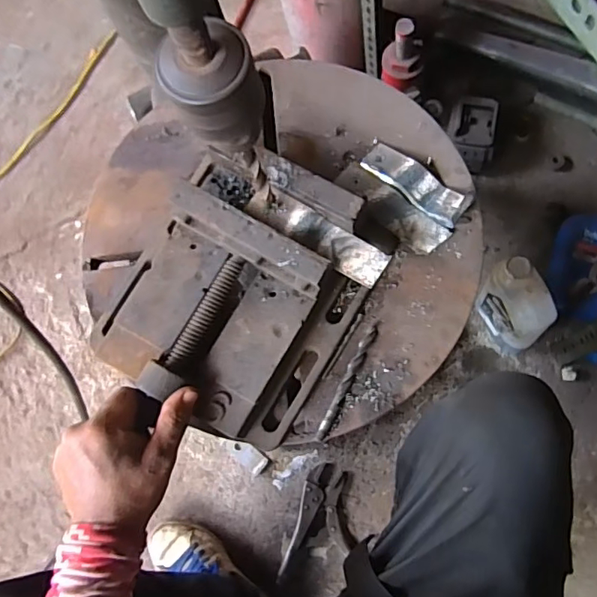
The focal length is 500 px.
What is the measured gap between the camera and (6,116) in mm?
1139

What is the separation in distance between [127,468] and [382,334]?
0.245 m

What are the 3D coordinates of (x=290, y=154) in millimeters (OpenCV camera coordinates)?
(-3, -141, 543)

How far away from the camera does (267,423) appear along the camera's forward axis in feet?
1.509

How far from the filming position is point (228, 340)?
17.94 inches

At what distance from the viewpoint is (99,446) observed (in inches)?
15.45

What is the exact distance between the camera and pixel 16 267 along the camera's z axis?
3.420ft

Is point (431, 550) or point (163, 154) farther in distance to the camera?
point (163, 154)

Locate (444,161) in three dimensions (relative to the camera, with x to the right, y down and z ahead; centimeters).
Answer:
(15.0, -13.4, 51.6)

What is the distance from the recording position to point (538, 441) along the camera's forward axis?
0.376m

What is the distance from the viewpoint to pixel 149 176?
56.6 centimetres

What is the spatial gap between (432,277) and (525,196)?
552mm

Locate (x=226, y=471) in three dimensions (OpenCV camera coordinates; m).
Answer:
(-0.122, 0.304, 0.864)

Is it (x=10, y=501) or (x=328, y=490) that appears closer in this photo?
(x=328, y=490)

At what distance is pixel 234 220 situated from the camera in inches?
17.78

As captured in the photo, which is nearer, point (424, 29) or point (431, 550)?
point (431, 550)

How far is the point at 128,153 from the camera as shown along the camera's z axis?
56.9cm

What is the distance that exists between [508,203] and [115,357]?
0.750 metres

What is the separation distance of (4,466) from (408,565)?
0.816 m

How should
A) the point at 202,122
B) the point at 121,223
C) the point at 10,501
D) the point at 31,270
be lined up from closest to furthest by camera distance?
1. the point at 202,122
2. the point at 121,223
3. the point at 10,501
4. the point at 31,270

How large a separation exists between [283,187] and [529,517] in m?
0.348

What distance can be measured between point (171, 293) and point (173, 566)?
530 mm

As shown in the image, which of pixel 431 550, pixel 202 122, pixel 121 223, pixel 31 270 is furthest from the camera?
pixel 31 270
